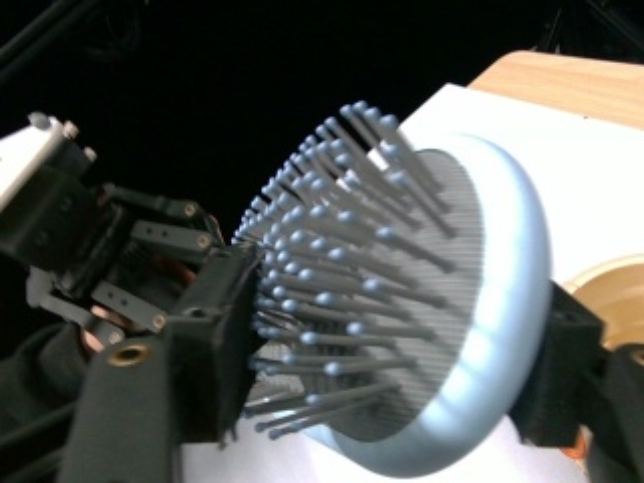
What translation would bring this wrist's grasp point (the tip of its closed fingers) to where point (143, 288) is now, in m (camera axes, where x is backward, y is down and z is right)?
(-0.114, 0.018, -0.101)

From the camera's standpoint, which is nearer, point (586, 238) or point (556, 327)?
point (556, 327)

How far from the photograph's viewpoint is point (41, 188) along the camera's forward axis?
0.201 meters

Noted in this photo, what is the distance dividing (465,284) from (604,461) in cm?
3.3

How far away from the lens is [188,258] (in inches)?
8.48

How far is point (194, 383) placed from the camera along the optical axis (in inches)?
2.83

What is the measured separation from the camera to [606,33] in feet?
3.962

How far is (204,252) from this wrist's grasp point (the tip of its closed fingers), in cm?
11.1

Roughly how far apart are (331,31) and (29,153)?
1.037m

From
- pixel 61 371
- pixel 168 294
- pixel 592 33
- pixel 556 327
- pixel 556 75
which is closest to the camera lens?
pixel 556 327

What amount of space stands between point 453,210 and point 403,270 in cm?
1.5

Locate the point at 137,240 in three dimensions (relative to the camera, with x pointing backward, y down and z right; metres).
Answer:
(-0.223, 0.000, -0.094)

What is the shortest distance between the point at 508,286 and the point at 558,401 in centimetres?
2.3

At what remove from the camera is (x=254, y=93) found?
1081 mm

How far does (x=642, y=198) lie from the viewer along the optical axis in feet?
1.063

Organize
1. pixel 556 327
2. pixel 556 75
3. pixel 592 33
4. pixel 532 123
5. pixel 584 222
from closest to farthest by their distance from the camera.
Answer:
pixel 556 327, pixel 584 222, pixel 532 123, pixel 556 75, pixel 592 33

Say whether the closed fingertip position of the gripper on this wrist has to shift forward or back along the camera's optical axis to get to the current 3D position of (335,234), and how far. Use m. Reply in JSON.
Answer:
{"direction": "back", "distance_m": 0.027}

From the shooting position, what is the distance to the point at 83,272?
211 millimetres

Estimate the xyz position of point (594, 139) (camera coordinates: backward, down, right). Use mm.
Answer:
(-381, -89, 238)

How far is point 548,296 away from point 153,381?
0.208 feet

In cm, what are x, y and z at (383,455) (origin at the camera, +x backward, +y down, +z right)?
(-8.1, 4.0, 1.1)

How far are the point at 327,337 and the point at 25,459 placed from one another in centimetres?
5.0

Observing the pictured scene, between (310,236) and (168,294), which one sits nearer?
(310,236)

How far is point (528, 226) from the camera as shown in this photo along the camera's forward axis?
73 millimetres

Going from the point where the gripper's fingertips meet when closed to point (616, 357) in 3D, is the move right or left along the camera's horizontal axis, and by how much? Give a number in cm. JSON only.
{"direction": "right", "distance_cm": 3.8}

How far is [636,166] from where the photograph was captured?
0.343 metres

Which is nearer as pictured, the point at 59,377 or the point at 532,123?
the point at 59,377
